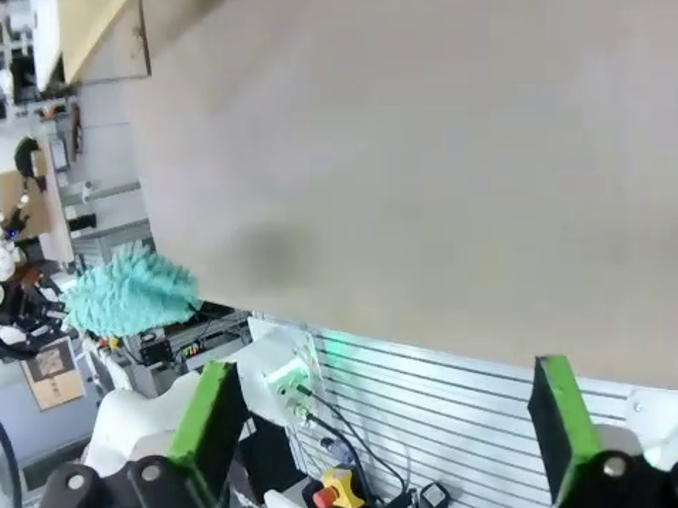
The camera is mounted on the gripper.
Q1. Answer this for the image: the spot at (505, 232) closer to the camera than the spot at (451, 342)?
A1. yes

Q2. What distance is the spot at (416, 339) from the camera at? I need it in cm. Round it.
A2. 53 cm

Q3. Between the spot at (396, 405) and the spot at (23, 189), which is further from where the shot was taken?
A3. the spot at (23, 189)

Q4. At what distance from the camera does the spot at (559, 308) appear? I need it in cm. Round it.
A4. 38 cm

